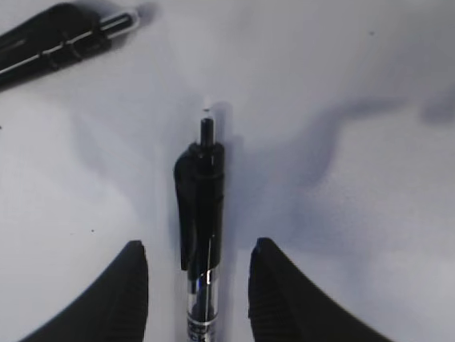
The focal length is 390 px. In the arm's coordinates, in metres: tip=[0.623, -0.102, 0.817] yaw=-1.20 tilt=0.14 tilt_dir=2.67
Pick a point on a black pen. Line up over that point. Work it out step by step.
Black pen: at (200, 200)
Going straight down, the gripper lands at: (199, 231)
Gap right in the image ~ 0.001 m
Gap up in the image ~ 0.011 m
Image right, in the arm's axes = (cos(yaw), sin(yaw)) = (cos(-1.20), sin(-1.20)) = (0.362, -0.932)
Image up, in the arm's axes = (-sin(yaw), cos(yaw)) = (0.932, 0.362)
Move = gap right * image right + gap up * image up = 0.001 * (0.362, -0.932) + 0.011 * (0.932, 0.362) = (0.011, 0.003) m
Goal = tip + move = (0.623, -0.102) + (0.011, 0.003) = (0.634, -0.099) m
Distance to move = sqrt(0.011**2 + 0.003**2) = 0.011 m
Already lined up (within 0.02 m)? 0.011 < 0.02, so yes
